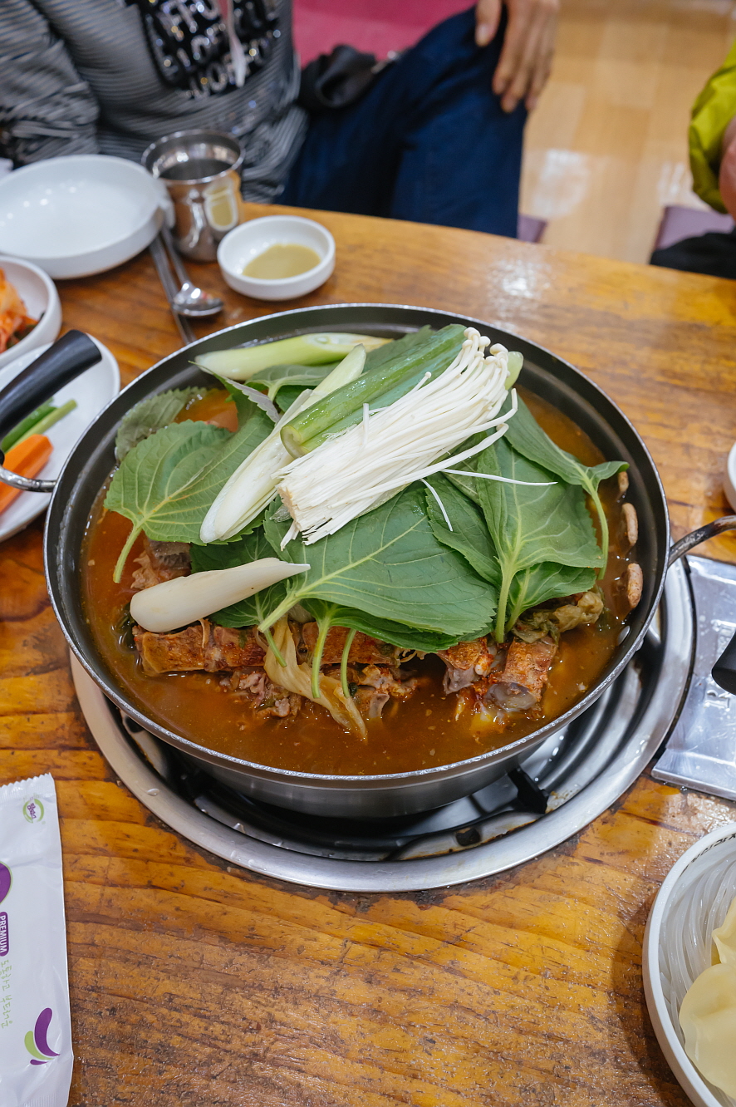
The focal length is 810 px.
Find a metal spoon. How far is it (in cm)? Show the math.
Location: (188, 289)
Edge pixels: (160, 229), (203, 314)
Size in pixels = sqrt((203 - 160)**2 + (314 - 229)**2) = 95 px
Physical size ~ 6.7 cm
Distance from the camera = focal length * physical size / size in pixels = 810 * 6.7 / 95 = 57.1 cm
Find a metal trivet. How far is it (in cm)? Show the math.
Location: (448, 829)
Edge pixels: (160, 819), (664, 735)
Size in pixels = sqrt((664 - 160)**2 + (819 - 735)**2) = 511 px
Physical size ~ 25.3 cm
Distance from the camera = focal length * physical size / size in pixels = 810 * 25.3 / 511 = 40.1 cm
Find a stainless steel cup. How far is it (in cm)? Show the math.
Location: (198, 186)
Edge pixels: (190, 130), (210, 260)
Size in pixels = sqrt((210 - 190)**2 + (260 - 130)**2) = 132 px
Physical size ~ 9.7 cm
Distance from the camera = focal length * physical size / size in pixels = 810 * 9.7 / 132 = 59.5 cm
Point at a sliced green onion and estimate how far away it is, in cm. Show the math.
Location: (285, 352)
Edge pixels: (196, 363), (389, 339)
Size in pixels = sqrt((389 - 196)**2 + (363 - 339)**2) = 194 px
Physical size ~ 10.7 cm
Distance from the camera = focal length * physical size / size in pixels = 810 * 10.7 / 194 = 44.7 cm
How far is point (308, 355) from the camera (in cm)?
45.2
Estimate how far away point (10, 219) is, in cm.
64.2
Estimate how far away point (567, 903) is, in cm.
37.3
